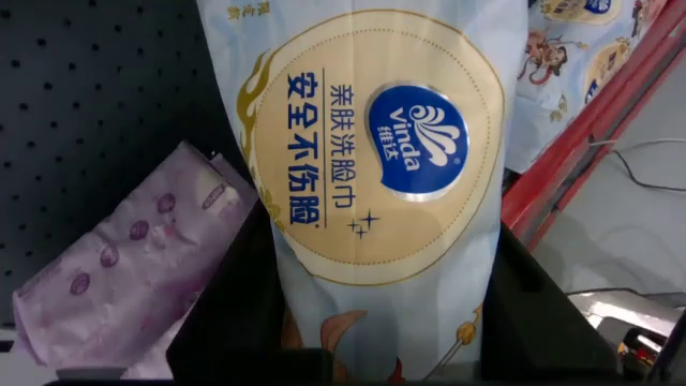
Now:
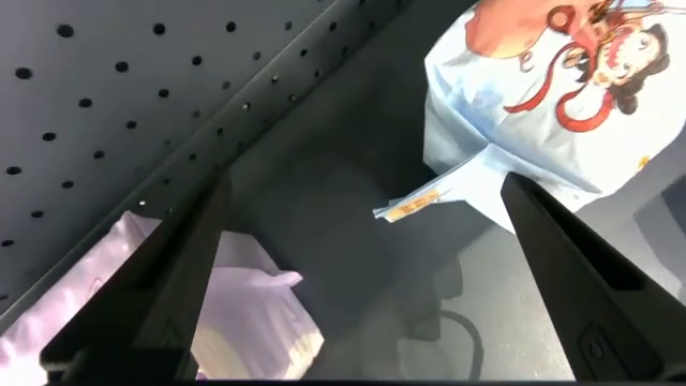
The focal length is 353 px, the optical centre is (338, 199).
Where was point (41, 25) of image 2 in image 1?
[153, 68]
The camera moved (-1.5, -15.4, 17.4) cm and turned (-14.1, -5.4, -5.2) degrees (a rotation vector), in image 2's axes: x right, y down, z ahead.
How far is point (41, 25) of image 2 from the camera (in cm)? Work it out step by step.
In image 1: (153, 68)
Lens distortion: small
With the camera's turn undone = (153, 68) rotated by (14.1, 5.4, 5.2) degrees = (189, -51)
Disparity in x = 189 - 41 = 148 px
Pixels from centre = 189 - 338 = -149 px
Depth = (focal length · move right - pixels from centre · move ahead) / disparity = (353 · (-1.5) - (-149) · 17.4) / 148 = (-529.5 - (-2592.6)) / 148 = 2063.1 / 148 = 13.9 cm
